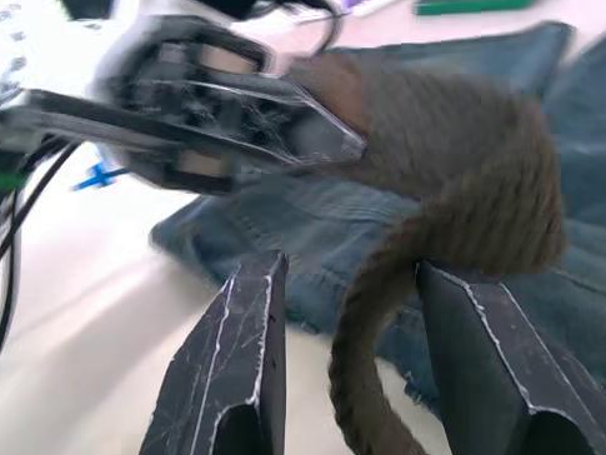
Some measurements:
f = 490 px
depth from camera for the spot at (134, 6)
Estimated at 17.9 centimetres.
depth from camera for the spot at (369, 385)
Estimated at 10.6 centimetres.
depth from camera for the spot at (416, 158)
Estimated at 12.0 centimetres.
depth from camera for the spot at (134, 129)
Estimated at 15.4 centimetres.
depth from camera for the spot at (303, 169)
Estimated at 13.6 centimetres.
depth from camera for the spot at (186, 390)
Estimated at 6.2 centimetres.
